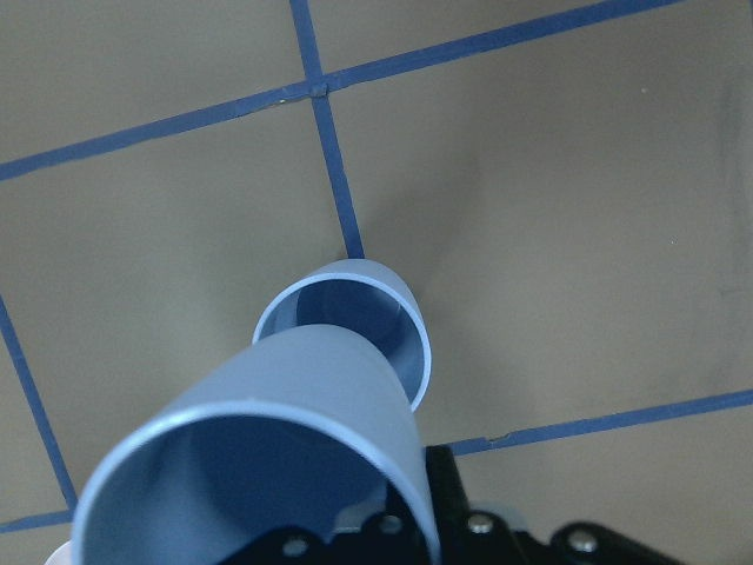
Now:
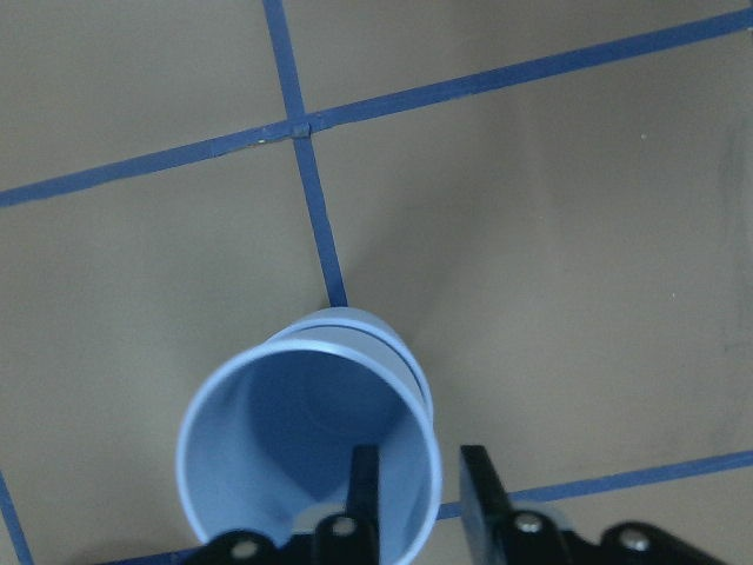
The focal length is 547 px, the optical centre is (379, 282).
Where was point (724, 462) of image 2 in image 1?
[720, 402]
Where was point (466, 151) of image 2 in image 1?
[474, 107]
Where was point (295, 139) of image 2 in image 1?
[314, 98]
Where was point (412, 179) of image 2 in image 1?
[423, 135]
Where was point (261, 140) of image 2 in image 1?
[282, 100]
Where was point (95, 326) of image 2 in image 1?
[131, 278]
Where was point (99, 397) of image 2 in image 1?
[135, 343]
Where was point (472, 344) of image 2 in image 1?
[480, 291]
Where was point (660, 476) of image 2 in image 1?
[659, 415]
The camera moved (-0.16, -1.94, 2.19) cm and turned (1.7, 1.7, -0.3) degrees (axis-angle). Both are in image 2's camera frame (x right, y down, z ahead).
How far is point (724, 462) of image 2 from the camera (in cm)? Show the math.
Match in image 1: (720, 402)
Lens distortion: small
Corrected for the turn = (720, 402) rotated by (-1.7, -1.7, 0.3) degrees = (699, 419)
Shift in y = 419 - 462 = -43 px
Pixels from centre = 419 - 282 = 137 px
Depth = (focal length * move down - pixels from centre * move ahead) / shift = (547 * (-1.94) - 137 * 2.19) / (-43) = (-1061.18 - 300.03) / (-43) = -1361.21 / (-43) = 31.7 cm
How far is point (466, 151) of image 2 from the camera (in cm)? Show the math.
Match in image 1: (474, 107)
Lens distortion: small
Corrected for the turn = (474, 107) rotated by (-1.7, -1.7, 0.3) degrees = (457, 126)
Shift in y = 126 - 151 = -25 px
Pixels from centre = 126 - 282 = -156 px
Depth = (focal length * move down - pixels from centre * move ahead) / shift = (547 * (-1.94) - (-156) * 2.19) / (-25) = (-1061.18 - (-341.64)) / (-25) = -719.54 / (-25) = 28.8 cm
